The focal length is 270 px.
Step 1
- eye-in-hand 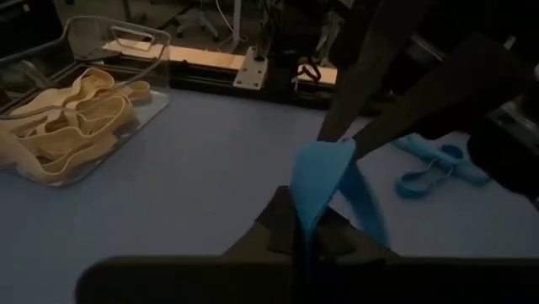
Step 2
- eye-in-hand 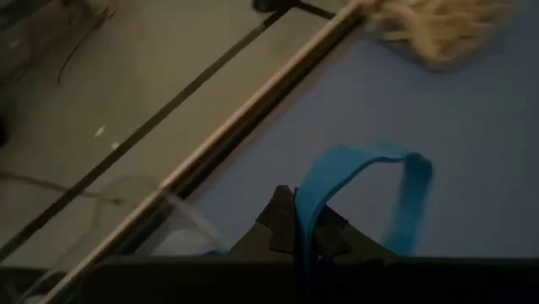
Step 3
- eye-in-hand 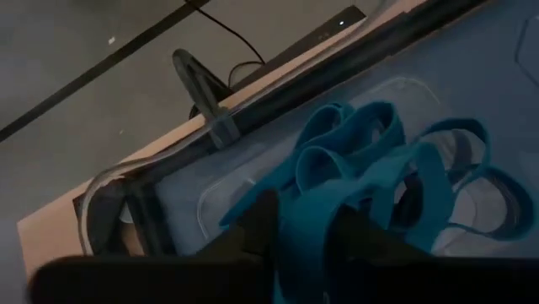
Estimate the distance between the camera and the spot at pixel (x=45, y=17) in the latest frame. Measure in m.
1.664
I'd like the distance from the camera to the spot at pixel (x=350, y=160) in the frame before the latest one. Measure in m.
0.098
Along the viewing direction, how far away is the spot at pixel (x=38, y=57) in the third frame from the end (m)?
0.419
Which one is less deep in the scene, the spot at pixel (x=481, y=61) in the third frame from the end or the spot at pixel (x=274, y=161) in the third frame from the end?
spot at pixel (x=481, y=61) in the third frame from the end
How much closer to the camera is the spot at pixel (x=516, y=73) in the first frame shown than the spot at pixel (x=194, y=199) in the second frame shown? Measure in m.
0.211
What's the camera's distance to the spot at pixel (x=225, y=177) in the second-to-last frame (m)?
0.319
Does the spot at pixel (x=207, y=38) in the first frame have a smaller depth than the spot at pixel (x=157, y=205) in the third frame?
No.
